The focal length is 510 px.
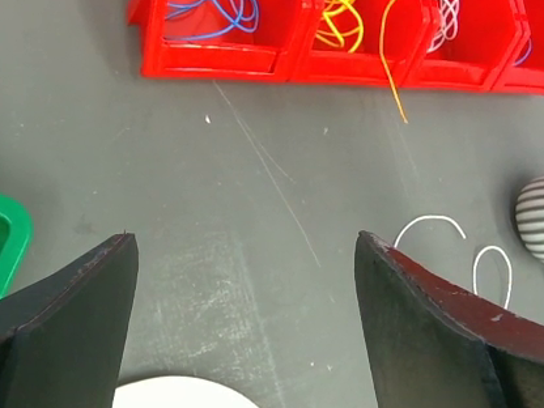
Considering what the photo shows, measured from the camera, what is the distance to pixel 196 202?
38.8 centimetres

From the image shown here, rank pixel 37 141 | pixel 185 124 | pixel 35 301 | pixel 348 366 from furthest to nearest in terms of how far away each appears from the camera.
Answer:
pixel 348 366 → pixel 185 124 → pixel 37 141 → pixel 35 301

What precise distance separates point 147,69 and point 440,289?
29.9 cm

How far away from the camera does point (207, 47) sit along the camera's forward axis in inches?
14.20

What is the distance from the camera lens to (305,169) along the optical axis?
44.1 cm

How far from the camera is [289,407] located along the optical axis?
0.397 metres

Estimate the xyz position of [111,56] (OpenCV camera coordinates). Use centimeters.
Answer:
(-12.1, -11.1, 37.3)

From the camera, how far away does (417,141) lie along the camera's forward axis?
512 mm

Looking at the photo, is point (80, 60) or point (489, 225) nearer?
point (80, 60)

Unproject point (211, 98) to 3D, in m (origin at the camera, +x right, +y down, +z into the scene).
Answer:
(-0.050, -0.085, 0.408)

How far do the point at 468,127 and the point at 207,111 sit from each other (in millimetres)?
300

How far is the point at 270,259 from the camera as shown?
0.410m

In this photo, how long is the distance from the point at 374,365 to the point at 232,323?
26.7 cm

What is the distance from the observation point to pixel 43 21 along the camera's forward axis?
1.154 feet

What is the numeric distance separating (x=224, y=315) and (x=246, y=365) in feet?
0.133

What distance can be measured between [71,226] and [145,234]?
5.2cm

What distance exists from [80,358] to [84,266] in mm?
21

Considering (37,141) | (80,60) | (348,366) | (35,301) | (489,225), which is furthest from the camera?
(489,225)

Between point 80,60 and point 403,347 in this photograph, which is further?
point 80,60

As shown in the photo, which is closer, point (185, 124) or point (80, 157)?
point (80, 157)

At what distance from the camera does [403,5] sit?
1.462 feet

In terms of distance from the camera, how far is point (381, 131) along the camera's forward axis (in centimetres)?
49.1

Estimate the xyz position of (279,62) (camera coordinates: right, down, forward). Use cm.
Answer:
(0.5, -11.1, 39.4)
